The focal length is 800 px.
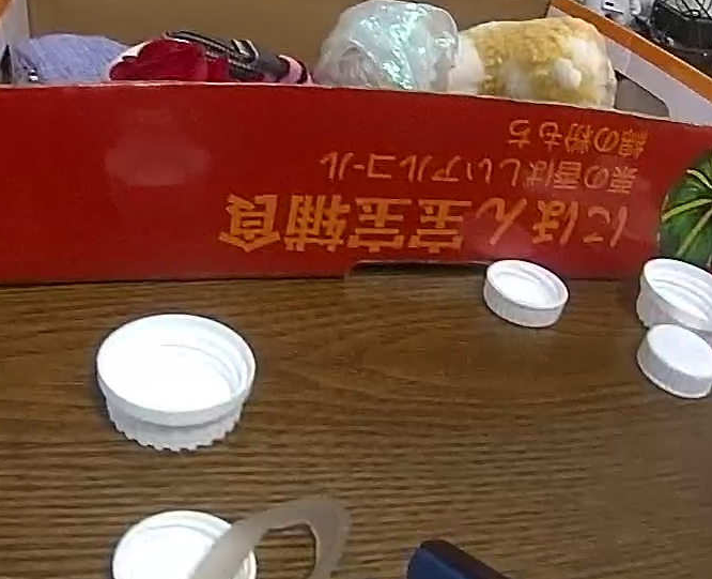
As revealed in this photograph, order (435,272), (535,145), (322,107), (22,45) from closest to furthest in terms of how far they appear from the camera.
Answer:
1. (322,107)
2. (535,145)
3. (435,272)
4. (22,45)

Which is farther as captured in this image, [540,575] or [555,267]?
[555,267]

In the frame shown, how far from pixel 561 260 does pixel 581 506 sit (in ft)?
0.388

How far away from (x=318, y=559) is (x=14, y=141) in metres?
0.148

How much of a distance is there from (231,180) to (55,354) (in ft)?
0.252

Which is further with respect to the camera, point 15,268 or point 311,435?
point 15,268

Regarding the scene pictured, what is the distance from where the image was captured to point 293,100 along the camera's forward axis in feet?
0.774

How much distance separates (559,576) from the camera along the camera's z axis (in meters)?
0.186

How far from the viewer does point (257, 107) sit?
23.4 cm

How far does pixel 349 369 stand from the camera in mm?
241

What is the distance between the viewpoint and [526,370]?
25.6 centimetres

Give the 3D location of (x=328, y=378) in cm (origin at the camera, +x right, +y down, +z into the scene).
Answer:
(-0.8, 2.6, 23.6)

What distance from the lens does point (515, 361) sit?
0.850 ft

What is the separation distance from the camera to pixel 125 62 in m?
0.266

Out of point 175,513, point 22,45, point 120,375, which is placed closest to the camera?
point 175,513

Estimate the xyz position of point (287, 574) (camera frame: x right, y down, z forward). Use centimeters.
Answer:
(-1.4, 6.4, 17.3)

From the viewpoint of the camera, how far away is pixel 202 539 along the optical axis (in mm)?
163

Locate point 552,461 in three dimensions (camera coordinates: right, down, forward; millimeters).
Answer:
(57, 47, 220)

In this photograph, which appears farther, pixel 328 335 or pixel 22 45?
pixel 22 45

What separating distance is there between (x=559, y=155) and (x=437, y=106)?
0.171 ft

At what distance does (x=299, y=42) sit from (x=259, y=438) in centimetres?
30.9

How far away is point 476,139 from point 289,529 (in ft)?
0.466

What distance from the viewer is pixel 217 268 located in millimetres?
266
